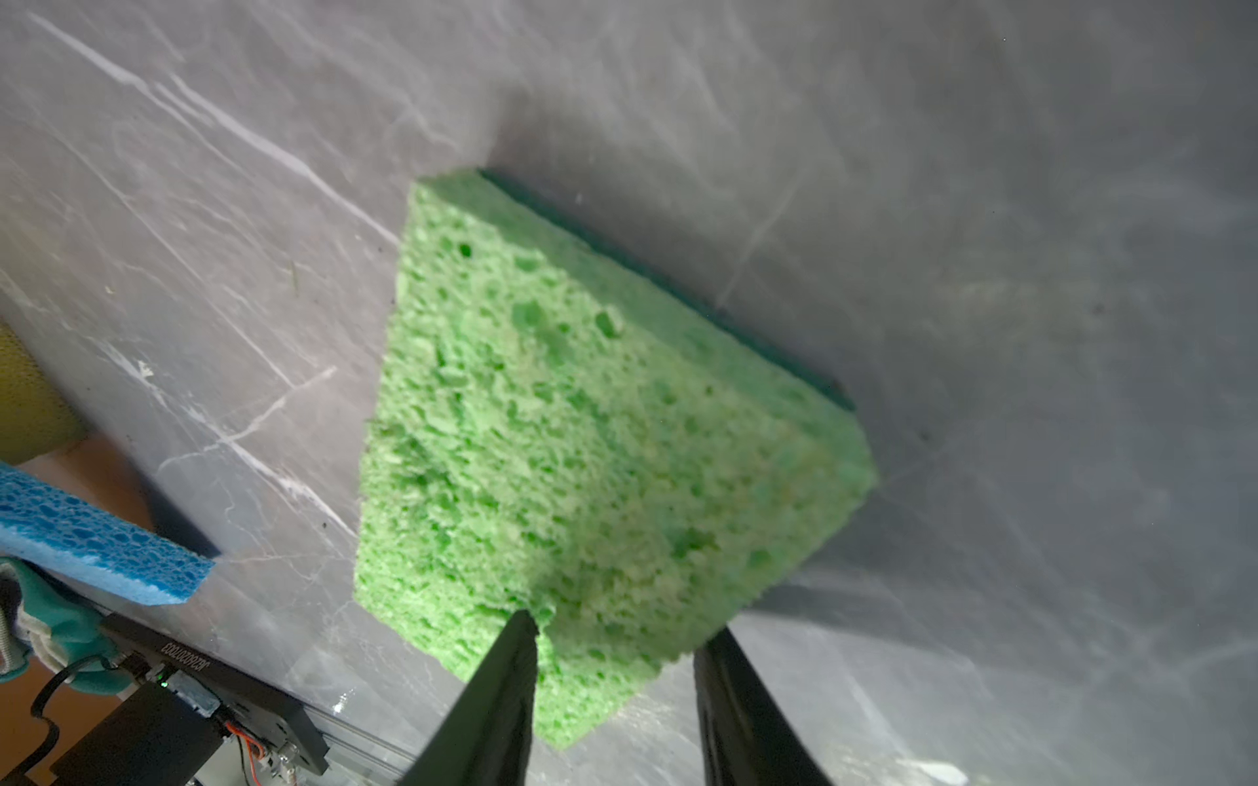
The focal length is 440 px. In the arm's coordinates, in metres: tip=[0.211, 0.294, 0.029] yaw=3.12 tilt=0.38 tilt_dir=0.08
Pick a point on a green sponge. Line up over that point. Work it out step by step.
Green sponge: at (605, 473)
Going straight down, the gripper lands at: (609, 632)
Error right in the picture ≈ 0.001 m
Error up in the picture ≈ 0.045 m
Picture right, in the arm's axes = (cos(yaw), sin(yaw)) = (cos(3.12), sin(3.12)) = (-1.000, 0.022)
Picture up, in the arm's axes = (-sin(yaw), cos(yaw)) = (-0.022, -1.000)
Move = error right × picture right + error up × picture up = 0.001 × (-1.000, 0.022) + 0.045 × (-0.022, -1.000) = (-0.002, -0.045) m
Target = tip + move = (0.211, 0.294) + (-0.002, -0.045) = (0.209, 0.249) m
Distance to move = √((-0.002)² + (-0.045)²) = 0.045 m
Lined up already (within 0.02 m)? 0.045 ≥ 0.02, so no
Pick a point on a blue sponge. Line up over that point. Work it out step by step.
Blue sponge: at (141, 568)
Going straight down, the gripper lands at: (609, 632)
Error right in the picture ≈ -0.194 m
Error up in the picture ≈ -0.055 m (measured parallel to the ground, though from here the point appears above the landing spot)
Picture right, in the arm's axes = (cos(yaw), sin(yaw)) = (cos(3.12), sin(3.12)) = (-1.000, 0.022)
Picture up, in the arm's axes = (-sin(yaw), cos(yaw)) = (-0.022, -1.000)
Move = error right × picture right + error up × picture up = -0.194 × (-1.000, 0.022) + (-0.055) × (-0.022, -1.000) = (0.195, 0.051) m
Target = tip + move = (0.211, 0.294) + (0.195, 0.051) = (0.406, 0.345) m
Distance to move = √(0.195² + 0.051²) = 0.202 m
Lined up already (within 0.02 m)? 0.202 ≥ 0.02, so no
